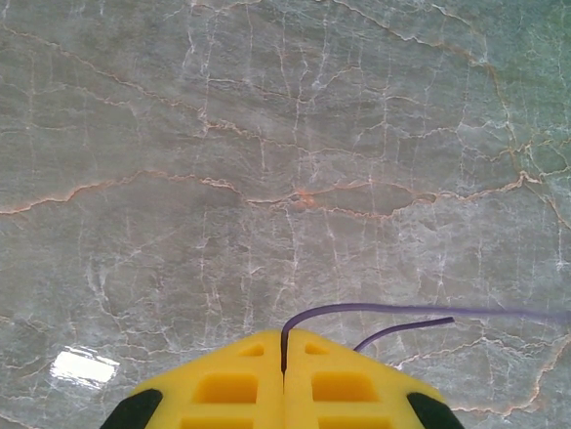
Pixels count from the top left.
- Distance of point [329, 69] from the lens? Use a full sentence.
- Point [329, 69] has a depth from the camera of 18.9 centimeters.
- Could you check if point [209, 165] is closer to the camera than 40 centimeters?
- Yep
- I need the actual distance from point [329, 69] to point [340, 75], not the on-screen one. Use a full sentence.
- From point [329, 69] to point [340, 75] it is 0.6 centimeters.
